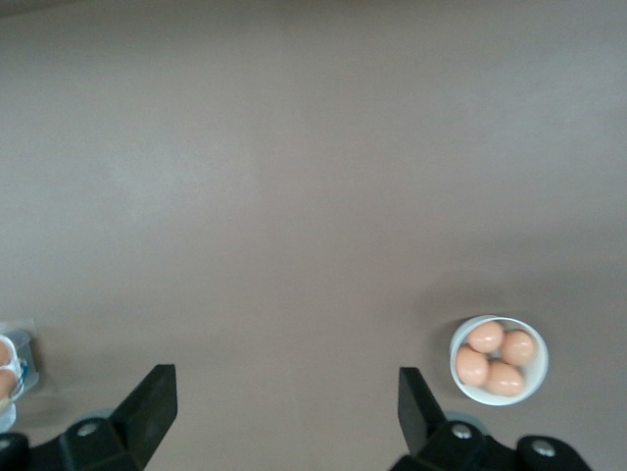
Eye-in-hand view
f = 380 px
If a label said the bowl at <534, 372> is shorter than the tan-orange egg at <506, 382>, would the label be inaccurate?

yes

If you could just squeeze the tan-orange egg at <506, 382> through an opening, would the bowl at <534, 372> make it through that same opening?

no

